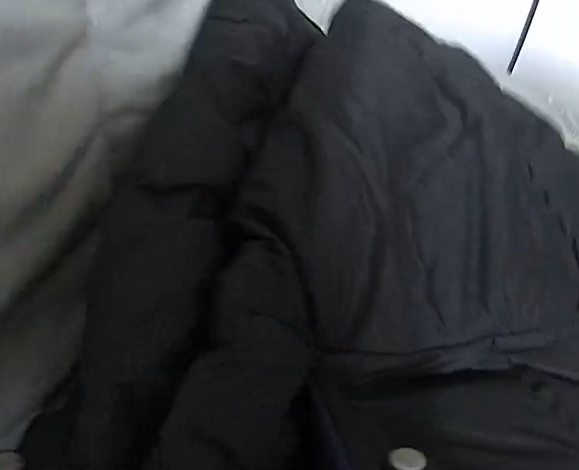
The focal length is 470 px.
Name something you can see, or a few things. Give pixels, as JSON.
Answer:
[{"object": "large black puffy jacket", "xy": [408, 252]}]

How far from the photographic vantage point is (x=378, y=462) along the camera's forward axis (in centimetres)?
7.9

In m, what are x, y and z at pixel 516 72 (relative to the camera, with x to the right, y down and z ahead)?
(1.104, -0.767, 1.922)

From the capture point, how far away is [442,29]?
1.953 meters

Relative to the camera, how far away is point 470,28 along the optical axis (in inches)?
75.03

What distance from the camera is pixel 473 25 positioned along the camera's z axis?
1.890 meters

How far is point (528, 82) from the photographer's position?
191.1 centimetres

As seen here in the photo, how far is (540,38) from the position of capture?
1.795m

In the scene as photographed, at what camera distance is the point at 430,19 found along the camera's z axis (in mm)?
1947

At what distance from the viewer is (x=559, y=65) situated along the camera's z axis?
1.810 m
